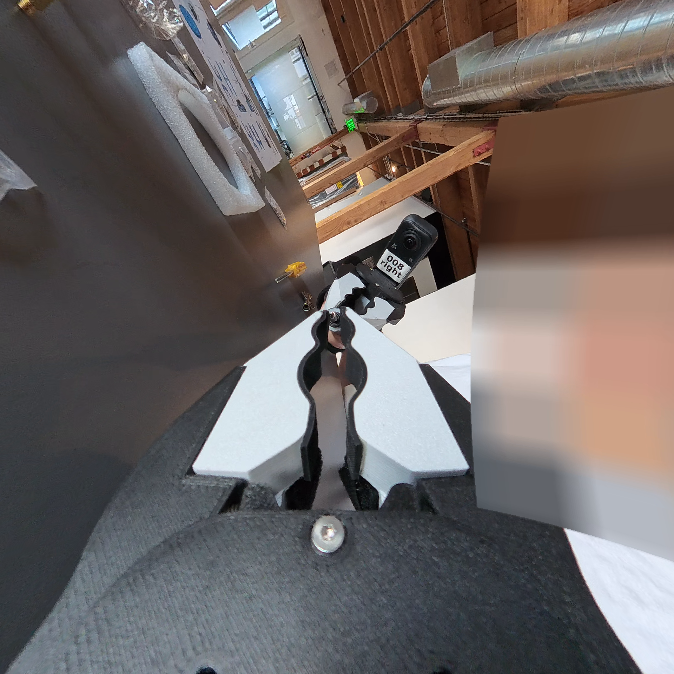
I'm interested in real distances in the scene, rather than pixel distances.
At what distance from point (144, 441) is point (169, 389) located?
23 millimetres

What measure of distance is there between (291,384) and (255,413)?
0.047 feet

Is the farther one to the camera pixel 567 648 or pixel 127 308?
pixel 127 308

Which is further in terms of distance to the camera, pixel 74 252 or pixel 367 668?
pixel 74 252

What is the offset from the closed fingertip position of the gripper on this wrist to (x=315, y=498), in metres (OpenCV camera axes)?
(-0.013, 0.121, 0.033)

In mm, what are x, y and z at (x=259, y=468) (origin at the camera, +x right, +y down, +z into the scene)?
(-18, 30, 65)

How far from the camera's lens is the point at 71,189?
0.11 metres

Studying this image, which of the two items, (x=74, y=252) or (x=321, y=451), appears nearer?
(x=74, y=252)

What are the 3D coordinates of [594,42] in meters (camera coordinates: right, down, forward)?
(1.312, -1.498, 1.439)

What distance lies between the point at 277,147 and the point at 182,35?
1.824ft

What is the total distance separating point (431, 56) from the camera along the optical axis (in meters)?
3.81

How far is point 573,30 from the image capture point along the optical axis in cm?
156.7

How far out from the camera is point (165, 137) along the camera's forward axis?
8.01 inches

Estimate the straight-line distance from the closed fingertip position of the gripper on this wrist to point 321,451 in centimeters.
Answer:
13.0

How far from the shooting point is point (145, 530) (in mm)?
54

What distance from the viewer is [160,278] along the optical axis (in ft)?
0.45

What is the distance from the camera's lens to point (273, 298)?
27.4 cm

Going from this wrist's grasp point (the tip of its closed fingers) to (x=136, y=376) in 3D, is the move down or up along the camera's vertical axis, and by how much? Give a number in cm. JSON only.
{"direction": "down", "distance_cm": 2.9}

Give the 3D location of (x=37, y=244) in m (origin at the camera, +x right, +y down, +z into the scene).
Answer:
(-0.094, -0.029, 0.089)

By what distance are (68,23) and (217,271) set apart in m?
0.15

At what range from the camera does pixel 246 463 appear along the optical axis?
0.07 metres

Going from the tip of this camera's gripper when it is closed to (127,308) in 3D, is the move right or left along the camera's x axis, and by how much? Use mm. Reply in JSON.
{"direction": "left", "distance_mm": 82}

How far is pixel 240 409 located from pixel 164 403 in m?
0.05

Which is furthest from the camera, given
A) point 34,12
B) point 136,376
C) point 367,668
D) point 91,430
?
point 34,12

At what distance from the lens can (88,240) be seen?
107 millimetres

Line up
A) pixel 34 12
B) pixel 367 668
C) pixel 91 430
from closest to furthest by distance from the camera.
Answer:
1. pixel 367 668
2. pixel 91 430
3. pixel 34 12
